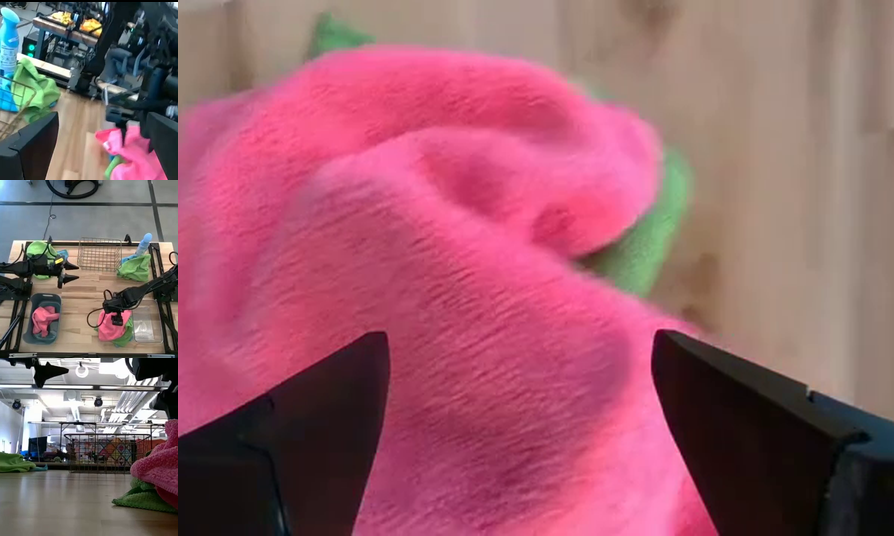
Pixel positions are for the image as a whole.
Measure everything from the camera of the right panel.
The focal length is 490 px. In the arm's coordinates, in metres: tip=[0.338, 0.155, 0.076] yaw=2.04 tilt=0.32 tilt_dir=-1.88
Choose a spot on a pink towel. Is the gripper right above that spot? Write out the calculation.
Pink towel: pixel (441, 268)
Going straight down, the gripper lands at: (533, 338)
Gap right in the picture ≈ -0.024 m
Gap up in the picture ≈ 0.017 m
Picture right, in the arm's axes = (cos(yaw), sin(yaw)) = (cos(2.04), sin(2.04)) = (-0.452, 0.892)
Picture up, in the arm's axes = (-sin(yaw), cos(yaw)) = (-0.892, -0.452)
Move = gap right × picture right + gap up × picture up = -0.024 × (-0.452, 0.892) + 0.017 × (-0.892, -0.452) = (-0.004, -0.029) m
Goal = tip + move = (0.338, 0.155) + (-0.004, -0.029) = (0.334, 0.126) m
Length of the move = √((-0.004)² + (-0.029)²) = 0.029 m
Lined up (within 0.02 m)? 0.029 ≥ 0.02, so no
